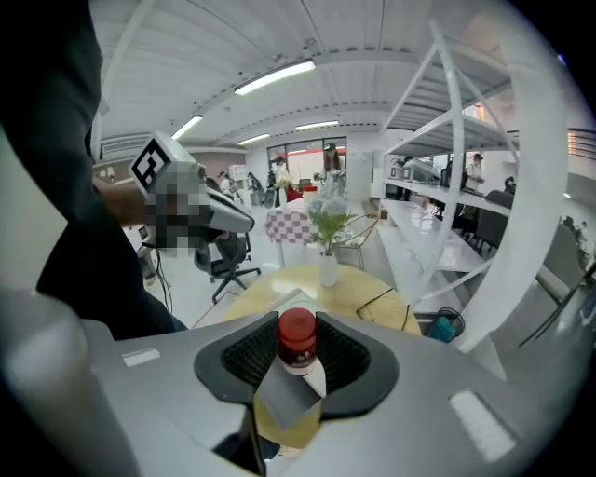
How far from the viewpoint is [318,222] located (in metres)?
0.447

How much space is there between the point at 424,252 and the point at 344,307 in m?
0.882

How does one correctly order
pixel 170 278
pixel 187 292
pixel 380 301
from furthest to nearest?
pixel 170 278 → pixel 187 292 → pixel 380 301

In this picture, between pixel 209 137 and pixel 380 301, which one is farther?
pixel 209 137

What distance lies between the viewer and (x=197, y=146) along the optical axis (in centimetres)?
356.4

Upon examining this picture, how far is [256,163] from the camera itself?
527.1 cm

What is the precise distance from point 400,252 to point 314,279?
168.2 centimetres

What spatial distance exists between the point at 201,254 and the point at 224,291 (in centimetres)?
59.7

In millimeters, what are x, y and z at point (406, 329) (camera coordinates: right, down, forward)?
(303, 246, 298)

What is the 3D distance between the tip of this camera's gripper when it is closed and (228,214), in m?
0.148

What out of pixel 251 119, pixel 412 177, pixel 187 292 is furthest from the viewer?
pixel 251 119

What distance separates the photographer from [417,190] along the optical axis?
2.761 ft

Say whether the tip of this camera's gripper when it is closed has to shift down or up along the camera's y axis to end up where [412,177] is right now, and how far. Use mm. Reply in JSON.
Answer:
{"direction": "up", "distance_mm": 736}

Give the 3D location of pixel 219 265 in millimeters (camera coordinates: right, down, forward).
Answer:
(-707, 209, 1149)

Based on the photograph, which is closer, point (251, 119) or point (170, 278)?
point (170, 278)

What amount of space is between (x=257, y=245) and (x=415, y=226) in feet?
7.865

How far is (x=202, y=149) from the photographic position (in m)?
3.636

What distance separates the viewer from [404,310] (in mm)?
349

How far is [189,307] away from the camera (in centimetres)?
126.7

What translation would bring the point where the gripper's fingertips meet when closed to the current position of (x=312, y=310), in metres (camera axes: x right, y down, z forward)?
(0.042, 0.121, 0.226)

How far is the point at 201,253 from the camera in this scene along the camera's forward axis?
3.677 ft

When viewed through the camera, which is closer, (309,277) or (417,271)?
(309,277)

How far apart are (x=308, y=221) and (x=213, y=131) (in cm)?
457.7

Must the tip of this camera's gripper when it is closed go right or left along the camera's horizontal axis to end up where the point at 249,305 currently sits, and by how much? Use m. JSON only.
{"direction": "left", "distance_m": 0.167}

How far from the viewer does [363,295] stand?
0.431 meters

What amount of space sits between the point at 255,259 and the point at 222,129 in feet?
13.883

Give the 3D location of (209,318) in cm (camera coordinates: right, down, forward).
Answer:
(-89.1, 76.2, 115.9)
